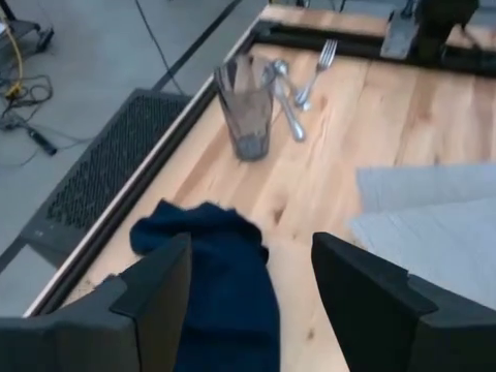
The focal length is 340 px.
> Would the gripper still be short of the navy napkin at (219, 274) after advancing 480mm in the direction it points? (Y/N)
N
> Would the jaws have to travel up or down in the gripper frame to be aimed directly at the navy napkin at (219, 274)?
down
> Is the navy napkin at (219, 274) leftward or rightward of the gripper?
left
